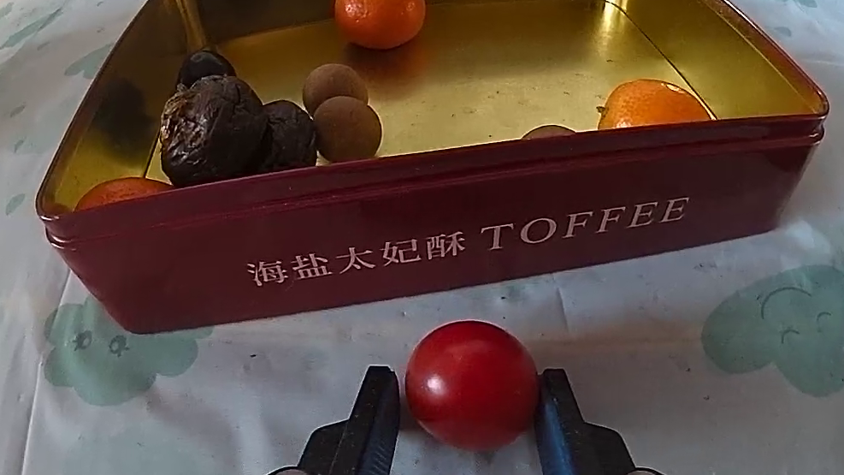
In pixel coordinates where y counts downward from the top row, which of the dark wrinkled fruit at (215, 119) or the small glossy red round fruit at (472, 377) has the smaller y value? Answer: the dark wrinkled fruit
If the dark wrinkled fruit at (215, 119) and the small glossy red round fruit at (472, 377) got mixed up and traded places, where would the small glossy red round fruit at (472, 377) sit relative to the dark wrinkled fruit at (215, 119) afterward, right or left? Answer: left
